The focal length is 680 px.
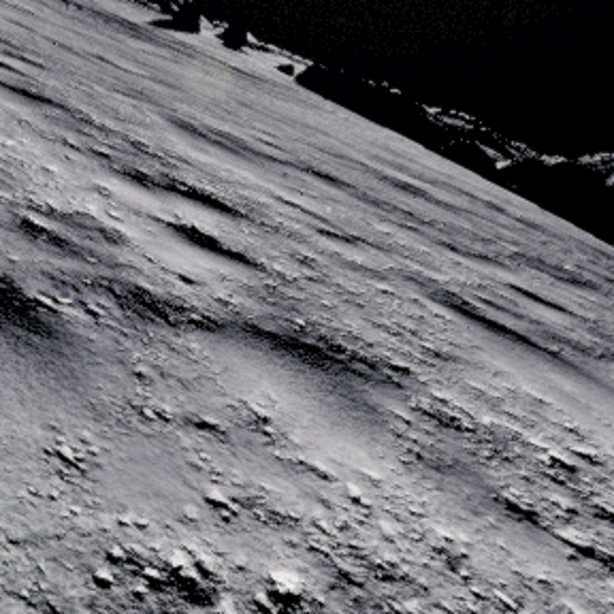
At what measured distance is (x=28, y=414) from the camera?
6.21 ft

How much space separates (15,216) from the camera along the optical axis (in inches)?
121

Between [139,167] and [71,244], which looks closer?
[71,244]

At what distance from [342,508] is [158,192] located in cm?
294

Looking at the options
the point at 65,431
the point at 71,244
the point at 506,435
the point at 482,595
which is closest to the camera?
the point at 65,431

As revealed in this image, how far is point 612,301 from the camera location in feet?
29.5

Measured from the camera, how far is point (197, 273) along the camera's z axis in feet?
11.6

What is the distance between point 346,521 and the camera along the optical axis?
2257mm

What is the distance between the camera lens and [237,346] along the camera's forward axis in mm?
2988

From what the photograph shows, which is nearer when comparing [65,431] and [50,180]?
[65,431]

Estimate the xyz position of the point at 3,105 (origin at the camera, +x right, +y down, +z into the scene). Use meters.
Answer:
(-2.42, -1.59, 4.94)

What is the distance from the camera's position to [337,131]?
1605cm

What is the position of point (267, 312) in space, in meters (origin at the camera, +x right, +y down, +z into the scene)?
(-0.22, 0.01, 3.52)

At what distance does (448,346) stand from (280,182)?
3330mm

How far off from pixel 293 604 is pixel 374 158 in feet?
40.4

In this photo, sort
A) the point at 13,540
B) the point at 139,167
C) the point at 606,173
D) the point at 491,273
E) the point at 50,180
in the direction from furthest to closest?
the point at 606,173 → the point at 491,273 → the point at 139,167 → the point at 50,180 → the point at 13,540

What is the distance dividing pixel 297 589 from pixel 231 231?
118 inches

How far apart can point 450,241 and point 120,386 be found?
21.0 feet

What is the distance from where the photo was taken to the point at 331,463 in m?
2.51

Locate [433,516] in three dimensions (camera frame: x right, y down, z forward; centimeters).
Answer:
(38, 66, 254)

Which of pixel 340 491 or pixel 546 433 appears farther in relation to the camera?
pixel 546 433

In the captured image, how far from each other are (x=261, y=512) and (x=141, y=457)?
1.20ft

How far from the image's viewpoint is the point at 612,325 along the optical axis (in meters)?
7.56
